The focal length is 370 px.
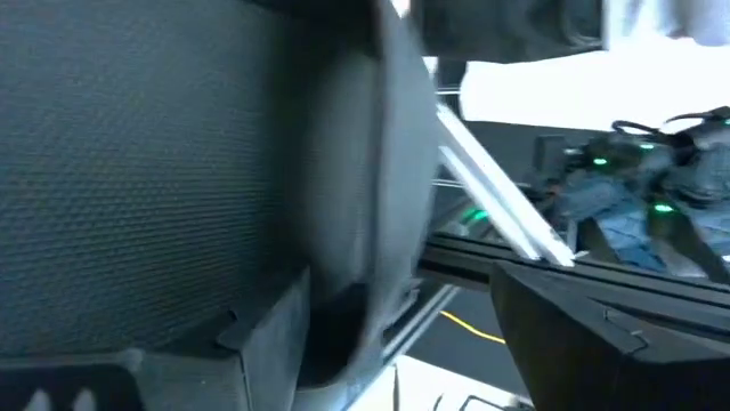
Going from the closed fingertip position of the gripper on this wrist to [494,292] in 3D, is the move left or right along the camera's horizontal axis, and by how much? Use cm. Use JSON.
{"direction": "right", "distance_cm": 2.6}

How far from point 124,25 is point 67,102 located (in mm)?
18

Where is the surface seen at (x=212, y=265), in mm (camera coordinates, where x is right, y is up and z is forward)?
(-37, -13, 87)

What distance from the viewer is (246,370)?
2.43 inches

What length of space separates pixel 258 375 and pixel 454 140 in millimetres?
194

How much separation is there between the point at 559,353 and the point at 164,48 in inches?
4.05

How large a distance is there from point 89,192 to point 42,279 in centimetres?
1.7

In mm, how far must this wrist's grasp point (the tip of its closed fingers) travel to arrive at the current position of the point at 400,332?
131

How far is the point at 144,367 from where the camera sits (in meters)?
0.037

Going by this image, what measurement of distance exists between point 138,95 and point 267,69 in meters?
0.034

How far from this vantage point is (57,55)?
0.062 metres

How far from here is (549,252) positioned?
0.215 m

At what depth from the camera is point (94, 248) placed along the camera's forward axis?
6.6 centimetres

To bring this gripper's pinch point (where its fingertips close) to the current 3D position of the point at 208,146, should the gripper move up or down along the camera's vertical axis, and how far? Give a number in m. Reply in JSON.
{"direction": "up", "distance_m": 0.034}

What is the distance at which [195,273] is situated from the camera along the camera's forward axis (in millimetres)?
83

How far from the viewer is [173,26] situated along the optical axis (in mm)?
77

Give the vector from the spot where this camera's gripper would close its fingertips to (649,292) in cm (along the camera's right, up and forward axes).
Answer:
(13.6, -2.4, 8.0)

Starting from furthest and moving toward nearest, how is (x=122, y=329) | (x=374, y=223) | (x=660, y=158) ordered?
(x=660, y=158)
(x=374, y=223)
(x=122, y=329)

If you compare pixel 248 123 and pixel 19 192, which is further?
pixel 248 123

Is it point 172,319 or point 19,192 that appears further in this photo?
point 172,319

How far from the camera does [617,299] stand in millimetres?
190

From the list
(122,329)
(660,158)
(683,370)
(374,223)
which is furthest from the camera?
(660,158)

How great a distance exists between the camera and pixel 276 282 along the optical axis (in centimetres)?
8.9

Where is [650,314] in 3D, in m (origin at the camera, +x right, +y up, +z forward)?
(0.138, -0.051, 0.179)

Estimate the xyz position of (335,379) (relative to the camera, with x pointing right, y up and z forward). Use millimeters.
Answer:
(-9, -46, 101)

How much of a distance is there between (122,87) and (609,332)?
101 mm

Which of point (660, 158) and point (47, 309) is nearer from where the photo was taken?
point (47, 309)
